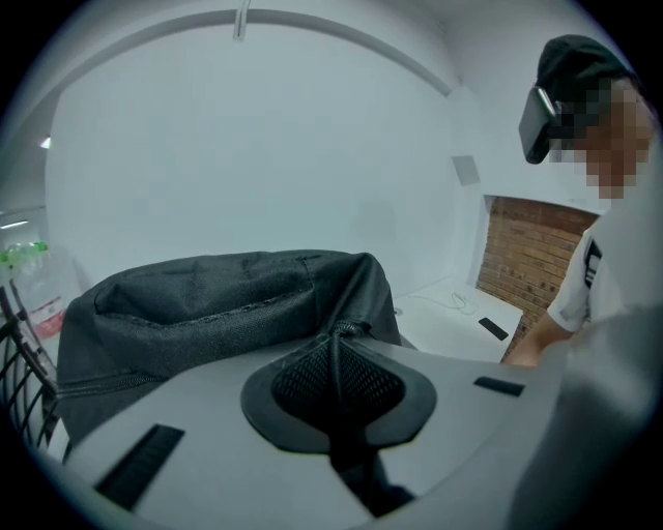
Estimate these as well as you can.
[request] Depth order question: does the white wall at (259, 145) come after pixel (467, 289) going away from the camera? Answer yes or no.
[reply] No.
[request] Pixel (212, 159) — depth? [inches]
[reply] 14.1 inches.
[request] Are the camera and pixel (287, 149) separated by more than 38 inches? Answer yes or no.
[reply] No.
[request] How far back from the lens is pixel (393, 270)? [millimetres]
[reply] 789 millimetres.
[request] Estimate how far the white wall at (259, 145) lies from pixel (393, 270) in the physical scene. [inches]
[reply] 31.1 inches.
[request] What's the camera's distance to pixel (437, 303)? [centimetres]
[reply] 77.9 centimetres.
